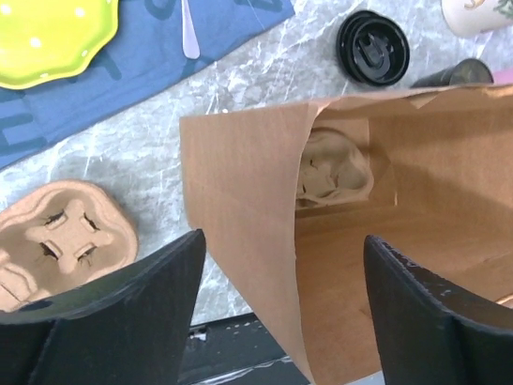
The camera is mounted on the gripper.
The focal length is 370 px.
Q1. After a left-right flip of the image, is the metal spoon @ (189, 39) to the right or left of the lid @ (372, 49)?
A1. right

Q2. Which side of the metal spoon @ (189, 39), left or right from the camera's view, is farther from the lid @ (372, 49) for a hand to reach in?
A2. left

